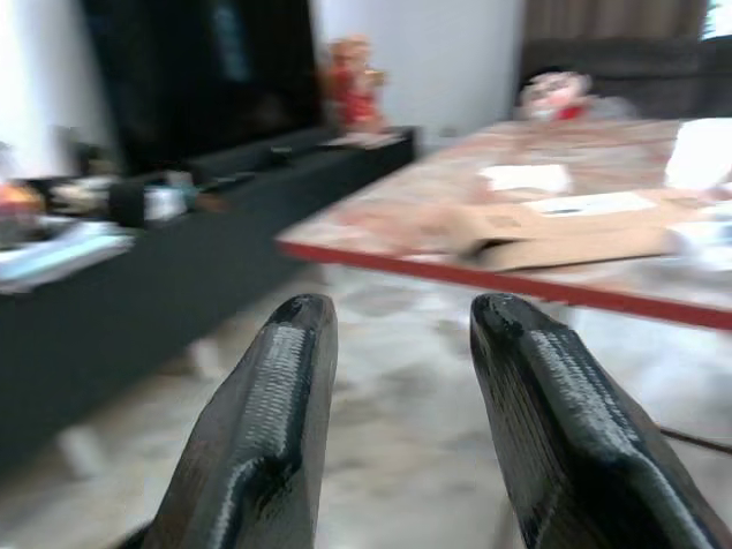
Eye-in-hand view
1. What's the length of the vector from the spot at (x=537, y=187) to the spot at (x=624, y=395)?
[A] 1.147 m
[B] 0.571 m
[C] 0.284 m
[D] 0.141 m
B
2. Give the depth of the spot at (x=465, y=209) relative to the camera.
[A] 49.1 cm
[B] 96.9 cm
A
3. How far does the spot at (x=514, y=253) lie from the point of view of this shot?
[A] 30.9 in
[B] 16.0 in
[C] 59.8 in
B
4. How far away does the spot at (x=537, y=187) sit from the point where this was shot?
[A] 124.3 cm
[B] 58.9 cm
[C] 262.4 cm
B
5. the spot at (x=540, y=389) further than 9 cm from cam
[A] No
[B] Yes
A
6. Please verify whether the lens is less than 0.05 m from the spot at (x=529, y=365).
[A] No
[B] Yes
A
